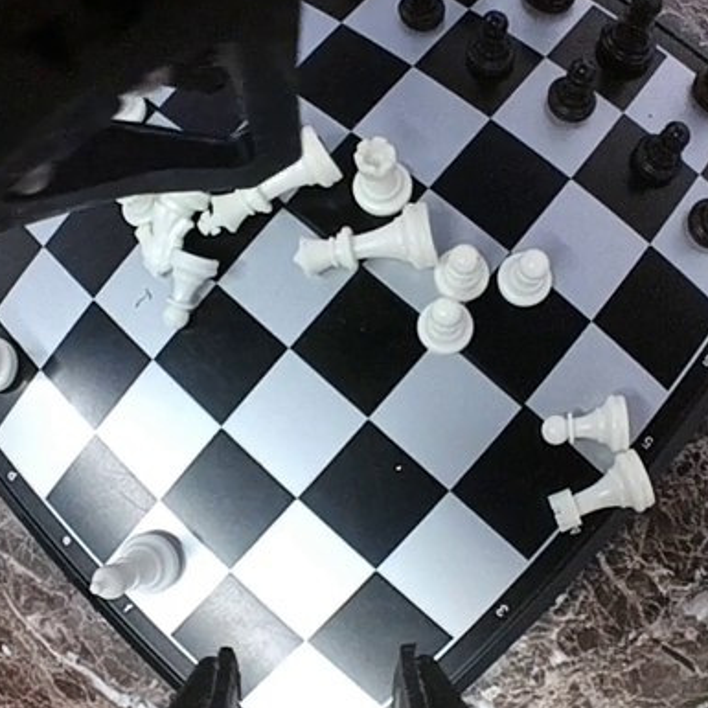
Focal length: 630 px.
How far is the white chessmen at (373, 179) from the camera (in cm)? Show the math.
True size ≈ 1.7 cm
Edges: (351, 191), (402, 165)
Size in pixels = √((402 − 351)² + (191 − 165)²) = 57 px
Distance = focal length × true size ÷ size in pixels = 630 × 1.7 ÷ 57 = 18.8 cm
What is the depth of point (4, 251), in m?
0.213
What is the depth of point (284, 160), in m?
0.124
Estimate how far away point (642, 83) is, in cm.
17.4
